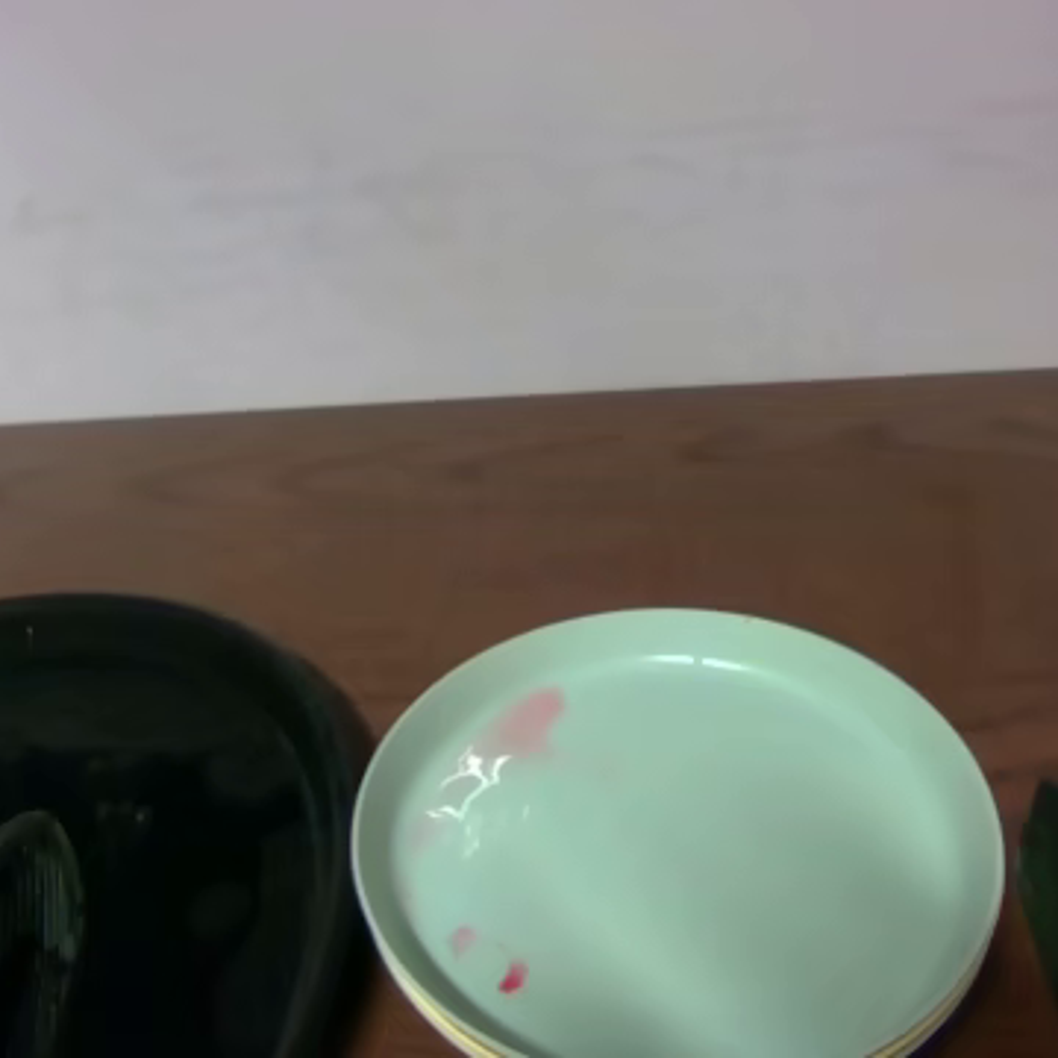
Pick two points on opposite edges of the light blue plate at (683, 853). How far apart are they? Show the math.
True span ~ 18.4 cm
Edges: (354, 834), (1000, 834)
Apparent span = 1000 - 354 = 646 px
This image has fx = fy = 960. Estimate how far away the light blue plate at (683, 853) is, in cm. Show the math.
Depth = focal length * true span / apparent span = 960 * 18.4 / 646 = 27.3 cm
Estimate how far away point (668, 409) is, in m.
0.583
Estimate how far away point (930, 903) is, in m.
0.262
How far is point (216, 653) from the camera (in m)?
0.391
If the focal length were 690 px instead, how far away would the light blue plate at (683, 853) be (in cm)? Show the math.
Depth = focal length * true span / apparent span = 690 * 18.4 / 646 = 19.7 cm
